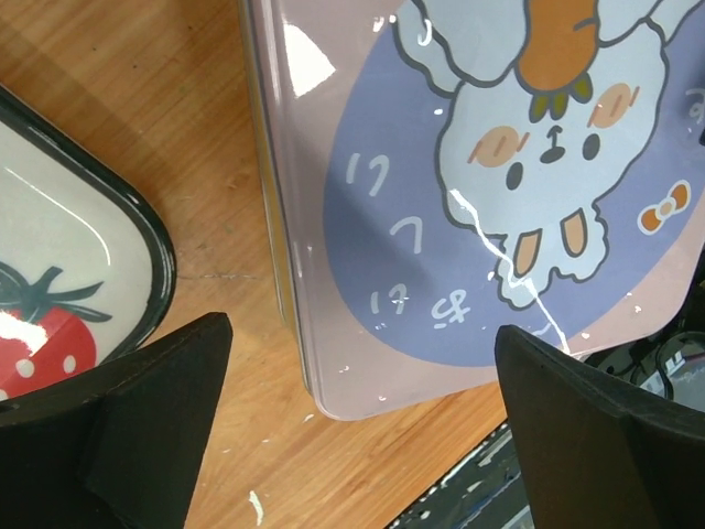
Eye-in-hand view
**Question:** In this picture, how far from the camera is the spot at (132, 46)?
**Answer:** I'd say 6.1 inches.

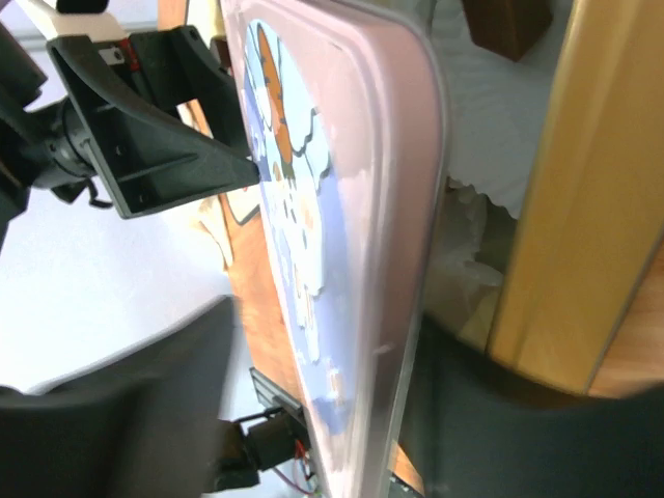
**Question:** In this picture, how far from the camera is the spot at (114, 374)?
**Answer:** I'd say 3.2 inches.

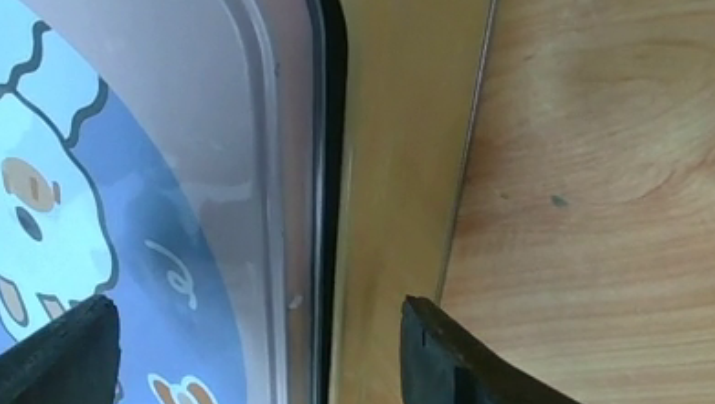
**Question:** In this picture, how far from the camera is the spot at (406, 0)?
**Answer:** I'd say 5.0 inches.

